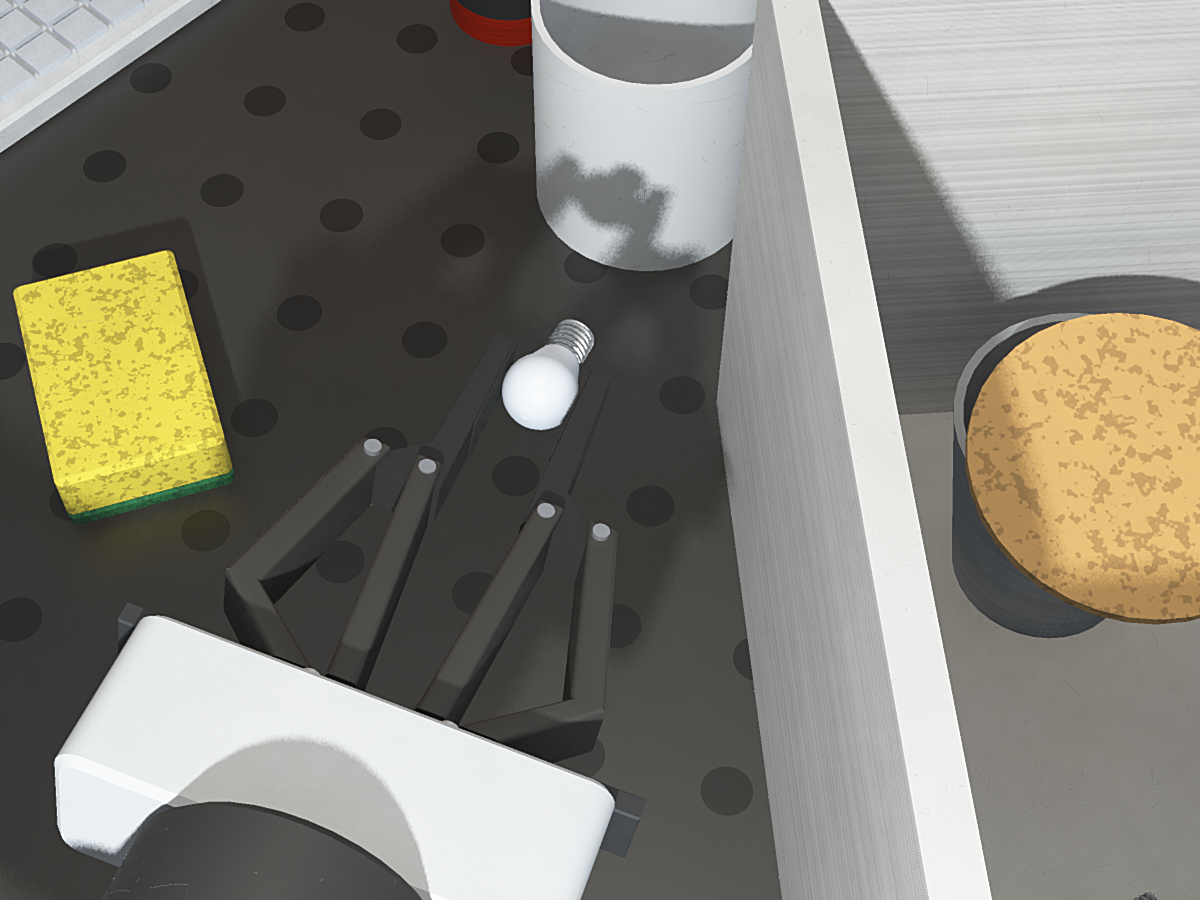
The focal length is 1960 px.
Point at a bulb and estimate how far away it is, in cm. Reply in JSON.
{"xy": [548, 378], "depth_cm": 52.9}
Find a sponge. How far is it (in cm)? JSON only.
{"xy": [121, 387], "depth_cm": 68.7}
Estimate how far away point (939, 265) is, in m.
0.64
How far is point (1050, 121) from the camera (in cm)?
58.6
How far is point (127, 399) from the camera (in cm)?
68.4
